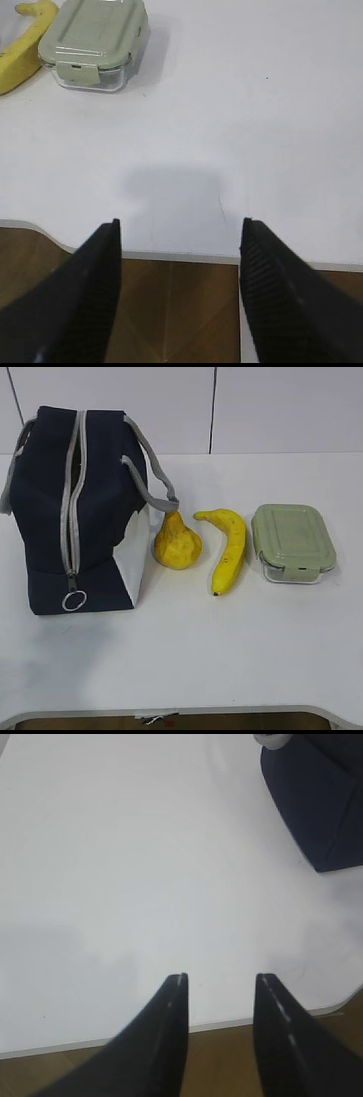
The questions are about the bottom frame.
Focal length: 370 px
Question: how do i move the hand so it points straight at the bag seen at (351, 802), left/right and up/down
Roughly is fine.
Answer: 12 centimetres to the right, 4 centimetres up.

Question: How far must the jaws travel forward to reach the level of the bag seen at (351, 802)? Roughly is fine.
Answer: About 25 centimetres.

